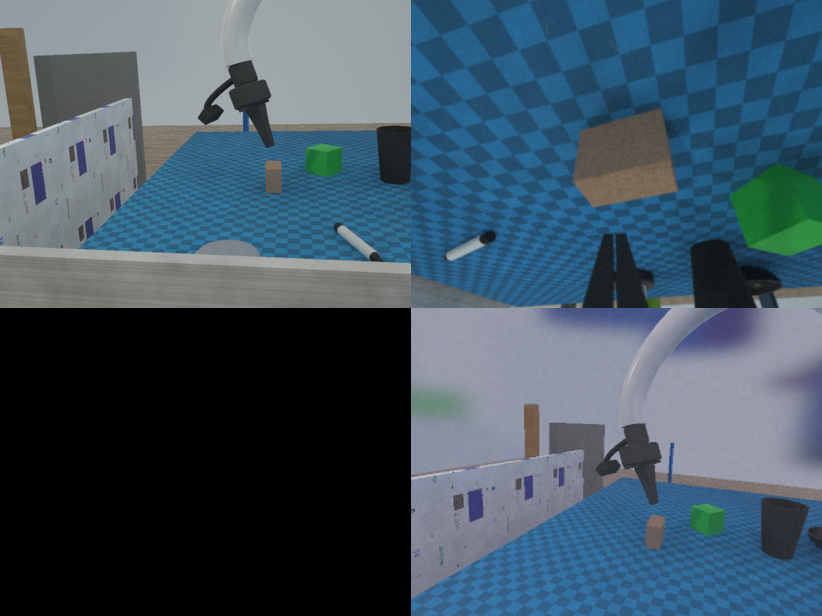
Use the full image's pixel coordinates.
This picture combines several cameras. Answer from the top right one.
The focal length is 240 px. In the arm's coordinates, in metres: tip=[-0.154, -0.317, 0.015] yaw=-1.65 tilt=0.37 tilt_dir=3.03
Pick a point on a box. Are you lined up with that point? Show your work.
Box: at (624, 160)
Spot straight below the gripper: (615, 184)
Error right in the image ≈ 0.006 m
Error up in the image ≈ 0.014 m
Image right, in the arm's axes = (cos(yaw), sin(yaw)) = (cos(-1.65), sin(-1.65)) = (-0.079, -0.997)
Image up, in the arm's axes = (-sin(yaw), cos(yaw)) = (0.997, -0.079)
Move = error right * image right + error up * image up = 0.006 * (-0.079, -0.997) + 0.014 * (0.997, -0.079) = (0.013, -0.007) m
Target = tip + move = (-0.154, -0.317) + (0.013, -0.007) = (-0.141, -0.324) m
Length of the move = sqrt(0.013^2 + (-0.007)^2) = 0.015 m
Lined up (within 0.02 m)? 0.015 < 0.02, so yes
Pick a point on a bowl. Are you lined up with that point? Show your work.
Bowl: at (760, 276)
Spot straight below the gripper: (615, 184)
Error right in the image ≈ 0.233 m
Error up in the image ≈ -0.273 m
Image right, in the arm's axes = (cos(yaw), sin(yaw)) = (cos(-1.65), sin(-1.65)) = (-0.079, -0.997)
Image up, in the arm's axes = (-sin(yaw), cos(yaw)) = (0.997, -0.079)
Move = error right * image right + error up * image up = 0.233 * (-0.079, -0.997) + (-0.273) * (0.997, -0.079) = (-0.291, -0.211) m
Target = tip + move = (-0.154, -0.317) + (-0.291, -0.211) = (-0.445, -0.528) m
Length of the move = sqrt((-0.291)^2 + (-0.211)^2) = 0.359 m
Lined up (within 0.02 m)? 0.359 >= 0.02, so no
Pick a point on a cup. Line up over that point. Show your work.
Cup: at (722, 292)
Spot straight below the gripper: (615, 184)
Error right in the image ≈ 0.128 m
Error up in the image ≈ -0.188 m
Image right, in the arm's axes = (cos(yaw), sin(yaw)) = (cos(-1.65), sin(-1.65)) = (-0.079, -0.997)
Image up, in the arm's axes = (-sin(yaw), cos(yaw)) = (0.997, -0.079)
Move = error right * image right + error up * image up = 0.128 * (-0.079, -0.997) + (-0.188) * (0.997, -0.079) = (-0.198, -0.113) m
Target = tip + move = (-0.154, -0.317) + (-0.198, -0.113) = (-0.352, -0.430) m
Length of the move = sqrt((-0.198)^2 + (-0.113)^2) = 0.228 m
Lined up already (within 0.02 m)? 0.228 >= 0.02, so no
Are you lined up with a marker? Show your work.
Marker: at (471, 245)
Spot straight below the gripper: (615, 184)
Error right in the image ≈ -0.193 m
Error up in the image ≈ -0.184 m
Image right, in the arm's axes = (cos(yaw), sin(yaw)) = (cos(-1.65), sin(-1.65)) = (-0.079, -0.997)
Image up, in the arm's axes = (-sin(yaw), cos(yaw)) = (0.997, -0.079)
Move = error right * image right + error up * image up = -0.193 * (-0.079, -0.997) + (-0.184) * (0.997, -0.079) = (-0.168, 0.207) m
Target = tip + move = (-0.154, -0.317) + (-0.168, 0.207) = (-0.322, -0.110) m
Length of the move = sqrt((-0.168)^2 + 0.207^2) = 0.267 m
Lined up (within 0.02 m)? 0.267 >= 0.02, so no
